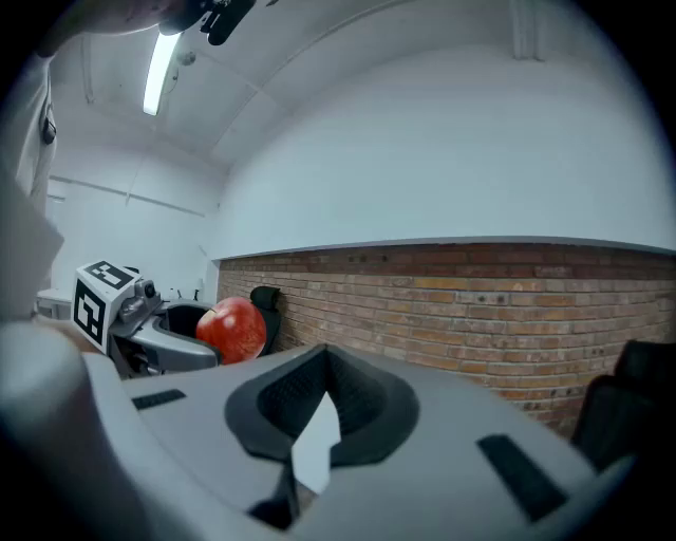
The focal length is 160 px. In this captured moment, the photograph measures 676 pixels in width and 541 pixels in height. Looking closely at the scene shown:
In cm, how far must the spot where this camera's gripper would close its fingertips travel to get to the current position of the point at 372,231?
63.1

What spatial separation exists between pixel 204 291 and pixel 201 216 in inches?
45.27

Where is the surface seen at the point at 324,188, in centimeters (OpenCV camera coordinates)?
(-6.7, -46.4, 86.6)

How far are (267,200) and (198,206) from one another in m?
1.754

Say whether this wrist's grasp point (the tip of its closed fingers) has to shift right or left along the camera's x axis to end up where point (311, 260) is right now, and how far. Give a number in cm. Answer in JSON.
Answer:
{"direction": "left", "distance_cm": 16.2}

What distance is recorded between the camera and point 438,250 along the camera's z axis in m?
0.637

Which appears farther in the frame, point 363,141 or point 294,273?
point 294,273

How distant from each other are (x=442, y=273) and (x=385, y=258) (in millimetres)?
276

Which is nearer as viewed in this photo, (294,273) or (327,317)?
(327,317)

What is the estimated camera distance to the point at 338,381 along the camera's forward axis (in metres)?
0.093

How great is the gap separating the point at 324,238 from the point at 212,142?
2.656 m

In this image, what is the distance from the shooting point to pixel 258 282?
4.577 feet

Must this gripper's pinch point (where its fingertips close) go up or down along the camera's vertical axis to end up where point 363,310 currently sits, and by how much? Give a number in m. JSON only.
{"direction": "down", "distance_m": 0.160}

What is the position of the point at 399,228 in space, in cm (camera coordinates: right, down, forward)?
(25.6, -16.3, 61.2)

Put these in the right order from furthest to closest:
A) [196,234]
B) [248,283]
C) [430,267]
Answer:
[196,234] → [248,283] → [430,267]

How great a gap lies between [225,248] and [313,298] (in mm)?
1385

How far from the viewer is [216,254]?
6.105 ft

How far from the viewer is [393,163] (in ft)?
2.133

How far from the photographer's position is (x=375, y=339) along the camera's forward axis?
2.447ft

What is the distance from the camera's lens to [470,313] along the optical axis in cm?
53.1

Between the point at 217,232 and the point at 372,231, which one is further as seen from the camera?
the point at 217,232

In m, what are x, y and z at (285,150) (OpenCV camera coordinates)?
(-0.452, -1.057, 1.203)

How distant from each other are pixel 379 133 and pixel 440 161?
390mm

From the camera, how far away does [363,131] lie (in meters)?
0.762

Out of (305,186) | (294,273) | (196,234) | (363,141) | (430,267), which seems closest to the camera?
(430,267)

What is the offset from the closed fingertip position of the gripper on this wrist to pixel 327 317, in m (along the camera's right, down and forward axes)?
(-0.043, 0.234, 0.815)

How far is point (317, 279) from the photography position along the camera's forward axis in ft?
3.299
